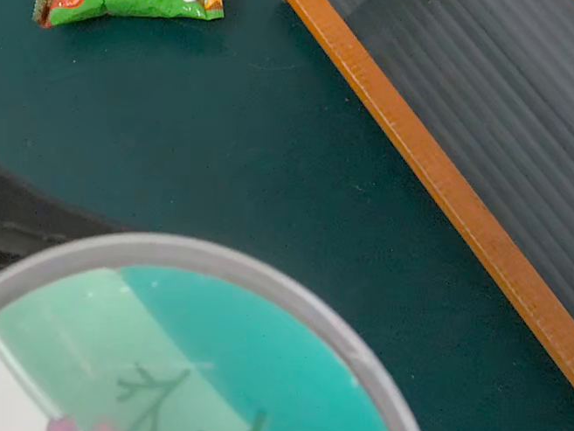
Pixel <380, 375> and pixel <183, 220>: which one is nearer to the camera? Format: JSON
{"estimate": "pixel <380, 375>"}

Depth comparison between pixel <3, 385> and pixel <534, 356>: which is farther? Format: JSON
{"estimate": "pixel <534, 356>"}

What's the range from the camera to pixel <400, 105> (cm)? Format: JSON
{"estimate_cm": 42}

Estimate the camera's range to pixel <382, 91>. I need it in cm. Format: JSON
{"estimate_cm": 43}

